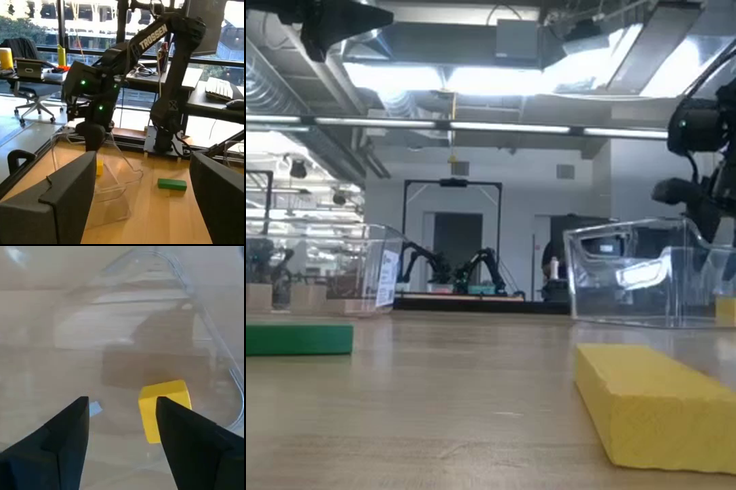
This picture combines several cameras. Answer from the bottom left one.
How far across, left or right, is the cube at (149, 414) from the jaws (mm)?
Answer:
16 to the right
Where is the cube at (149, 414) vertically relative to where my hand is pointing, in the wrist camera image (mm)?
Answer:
17 down
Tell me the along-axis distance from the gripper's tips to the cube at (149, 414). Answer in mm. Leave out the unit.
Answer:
16
